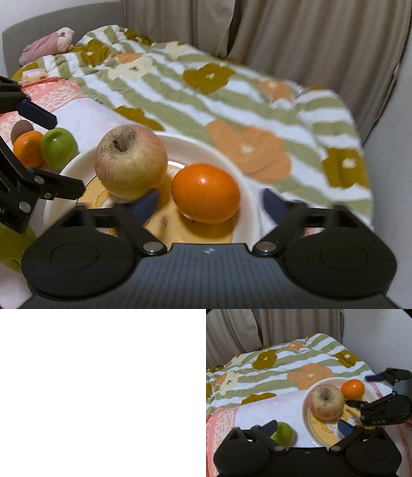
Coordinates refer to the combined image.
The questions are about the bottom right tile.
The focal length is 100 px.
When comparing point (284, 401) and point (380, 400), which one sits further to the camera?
point (284, 401)

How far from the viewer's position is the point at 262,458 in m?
0.046

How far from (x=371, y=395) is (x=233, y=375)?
0.975m

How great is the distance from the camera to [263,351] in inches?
30.79

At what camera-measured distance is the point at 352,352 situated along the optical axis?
0.990 metres

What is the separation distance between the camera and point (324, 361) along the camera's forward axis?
630 mm

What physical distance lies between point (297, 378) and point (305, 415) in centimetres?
40.1

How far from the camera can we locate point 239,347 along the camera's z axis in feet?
2.834

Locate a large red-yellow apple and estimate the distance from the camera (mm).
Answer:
(326, 401), 167 mm

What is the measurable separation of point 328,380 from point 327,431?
0.130 metres

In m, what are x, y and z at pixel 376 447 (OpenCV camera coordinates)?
(0.051, 0.036, 0.051)

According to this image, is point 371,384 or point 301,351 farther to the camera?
point 301,351

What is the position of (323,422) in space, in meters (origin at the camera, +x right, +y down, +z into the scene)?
(0.034, 0.051, 0.203)

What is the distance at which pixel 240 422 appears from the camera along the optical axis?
0.218m

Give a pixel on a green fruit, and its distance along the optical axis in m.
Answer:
[282,434], 0.156 m

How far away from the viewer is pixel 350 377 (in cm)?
53.3

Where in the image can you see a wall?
(379,335)

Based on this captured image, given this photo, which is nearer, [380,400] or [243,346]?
[380,400]

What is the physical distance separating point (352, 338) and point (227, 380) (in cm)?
139.2

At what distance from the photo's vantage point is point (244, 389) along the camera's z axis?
22.58 inches

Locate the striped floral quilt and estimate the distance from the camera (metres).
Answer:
(283, 373), 0.608 metres
